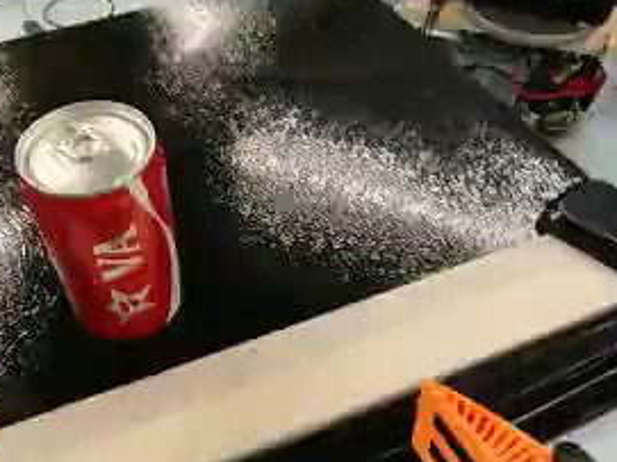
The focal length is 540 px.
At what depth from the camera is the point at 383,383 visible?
261mm

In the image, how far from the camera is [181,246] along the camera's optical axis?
30.7 cm

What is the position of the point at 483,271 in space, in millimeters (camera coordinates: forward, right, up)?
(311, 91, -23)

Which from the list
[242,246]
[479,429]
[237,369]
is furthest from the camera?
[242,246]

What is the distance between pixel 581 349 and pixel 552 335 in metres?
0.015

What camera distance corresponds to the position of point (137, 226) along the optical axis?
22.6cm

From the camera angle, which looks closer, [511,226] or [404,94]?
[511,226]

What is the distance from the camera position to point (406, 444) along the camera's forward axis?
24.9cm

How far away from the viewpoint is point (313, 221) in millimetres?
326

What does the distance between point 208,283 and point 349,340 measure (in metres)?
0.081

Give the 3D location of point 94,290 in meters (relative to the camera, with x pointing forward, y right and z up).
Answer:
(0.240, -0.099, -0.027)

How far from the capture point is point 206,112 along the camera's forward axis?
384mm

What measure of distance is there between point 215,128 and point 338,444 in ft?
0.736

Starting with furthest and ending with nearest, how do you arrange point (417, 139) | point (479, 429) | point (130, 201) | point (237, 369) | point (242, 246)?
point (417, 139) → point (242, 246) → point (237, 369) → point (130, 201) → point (479, 429)

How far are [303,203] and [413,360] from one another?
0.374ft

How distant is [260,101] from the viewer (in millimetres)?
397

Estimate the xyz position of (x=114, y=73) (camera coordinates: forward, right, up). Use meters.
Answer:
(0.408, -0.148, 0.121)

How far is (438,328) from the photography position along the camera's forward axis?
28.4 centimetres

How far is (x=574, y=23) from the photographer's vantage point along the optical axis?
1304mm

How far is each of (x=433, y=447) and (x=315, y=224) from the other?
168 millimetres

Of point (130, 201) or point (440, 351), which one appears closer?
point (130, 201)

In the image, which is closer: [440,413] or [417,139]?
[440,413]

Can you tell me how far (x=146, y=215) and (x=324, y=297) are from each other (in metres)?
0.110
